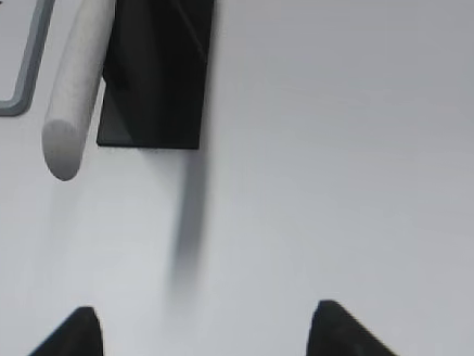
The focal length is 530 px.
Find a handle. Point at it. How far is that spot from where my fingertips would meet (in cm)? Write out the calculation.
Where the fingertips would meet: pixel (206, 347), depth ≈ 12.1 cm
Handle: pixel (73, 99), depth ≈ 24.5 cm
Ahead = object depth − fingertip depth = 24.5 − 12.1 = 12.4 cm
Right of the fingertips ≈ -6.2 cm
Down from the fingertips ≈ -8.8 cm
Distance = √(ahead² + right² + down²) = √(12.4² + (-6.2)² + (-8.8)²) = 16.4 cm
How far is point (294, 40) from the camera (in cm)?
42.5
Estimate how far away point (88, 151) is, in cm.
40.9
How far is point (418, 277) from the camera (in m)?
0.353
